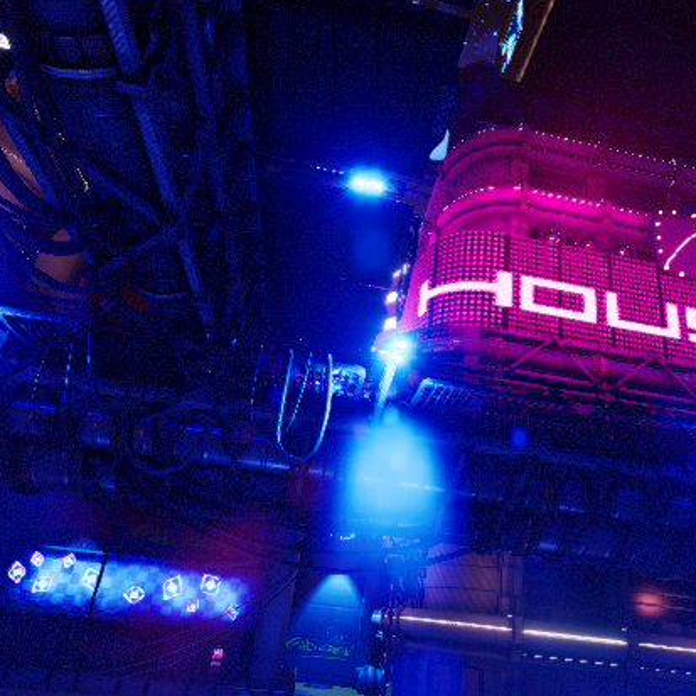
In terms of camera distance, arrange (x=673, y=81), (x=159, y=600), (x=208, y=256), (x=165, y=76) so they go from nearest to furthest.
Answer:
(x=165, y=76)
(x=208, y=256)
(x=159, y=600)
(x=673, y=81)

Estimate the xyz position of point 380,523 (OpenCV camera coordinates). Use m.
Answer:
(0.83, 4.40, 12.99)

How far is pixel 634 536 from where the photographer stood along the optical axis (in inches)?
454

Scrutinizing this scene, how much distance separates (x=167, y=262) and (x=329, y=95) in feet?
17.7

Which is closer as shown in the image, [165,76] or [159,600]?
[165,76]

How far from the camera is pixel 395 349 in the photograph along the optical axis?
9.24 metres

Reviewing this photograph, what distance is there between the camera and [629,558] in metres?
13.1

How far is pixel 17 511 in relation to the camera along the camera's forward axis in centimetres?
2754

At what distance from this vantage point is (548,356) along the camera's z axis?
24.2 m

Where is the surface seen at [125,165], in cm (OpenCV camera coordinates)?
(-329, -267, 873)

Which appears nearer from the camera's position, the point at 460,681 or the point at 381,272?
the point at 381,272

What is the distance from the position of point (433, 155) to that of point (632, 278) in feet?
60.8

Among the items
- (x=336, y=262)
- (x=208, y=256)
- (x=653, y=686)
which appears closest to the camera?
(x=208, y=256)

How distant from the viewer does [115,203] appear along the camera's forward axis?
9.33 metres

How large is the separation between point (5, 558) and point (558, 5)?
75890 millimetres

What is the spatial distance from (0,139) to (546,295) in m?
42.1

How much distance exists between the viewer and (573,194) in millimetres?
33266

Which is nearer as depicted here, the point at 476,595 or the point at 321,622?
the point at 476,595

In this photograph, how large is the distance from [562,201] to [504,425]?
24.2 m

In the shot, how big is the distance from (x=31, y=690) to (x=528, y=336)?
24332mm

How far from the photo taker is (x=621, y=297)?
27680 millimetres

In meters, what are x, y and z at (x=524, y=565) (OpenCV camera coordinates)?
(8.08, 9.92, 23.03)

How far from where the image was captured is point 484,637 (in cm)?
2063
